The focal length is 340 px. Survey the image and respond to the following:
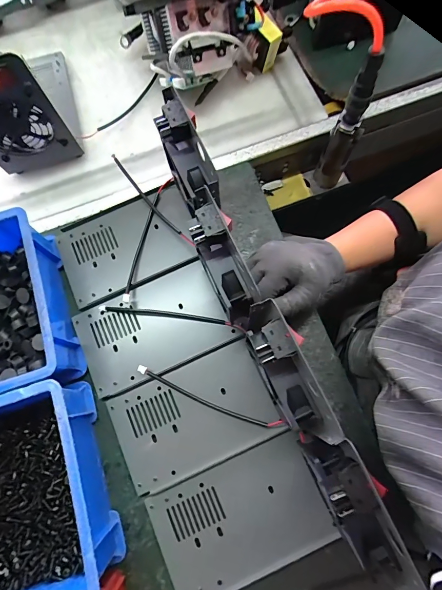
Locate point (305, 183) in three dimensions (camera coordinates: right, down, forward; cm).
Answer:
(14.0, -18.5, 56.4)

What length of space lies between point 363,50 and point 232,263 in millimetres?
469

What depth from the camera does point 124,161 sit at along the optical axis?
0.508 metres

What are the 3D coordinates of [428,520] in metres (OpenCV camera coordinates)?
(0.143, 0.155, 0.234)

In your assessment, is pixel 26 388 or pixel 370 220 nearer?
pixel 26 388

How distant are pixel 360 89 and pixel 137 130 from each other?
315mm

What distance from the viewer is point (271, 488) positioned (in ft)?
1.210

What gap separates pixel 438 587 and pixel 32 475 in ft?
1.265

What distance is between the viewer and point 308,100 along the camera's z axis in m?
0.517

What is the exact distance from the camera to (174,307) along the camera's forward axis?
431mm

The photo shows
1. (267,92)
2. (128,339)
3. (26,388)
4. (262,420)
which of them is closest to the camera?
(26,388)

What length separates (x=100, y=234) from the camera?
0.459 m

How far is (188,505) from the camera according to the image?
1.215 feet

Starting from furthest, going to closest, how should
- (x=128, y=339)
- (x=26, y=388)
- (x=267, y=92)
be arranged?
(x=267, y=92)
(x=128, y=339)
(x=26, y=388)

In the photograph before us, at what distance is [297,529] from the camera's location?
14.01 inches

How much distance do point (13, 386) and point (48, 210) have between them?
0.270 meters

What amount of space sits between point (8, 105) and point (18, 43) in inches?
11.13

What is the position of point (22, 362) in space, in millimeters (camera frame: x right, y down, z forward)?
(-233, 79, 398)

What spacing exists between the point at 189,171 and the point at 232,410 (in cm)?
26.6

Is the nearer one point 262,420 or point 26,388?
point 26,388

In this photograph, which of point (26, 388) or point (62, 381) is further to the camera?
point (62, 381)

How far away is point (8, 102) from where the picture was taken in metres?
0.404

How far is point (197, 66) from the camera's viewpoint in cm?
47.0
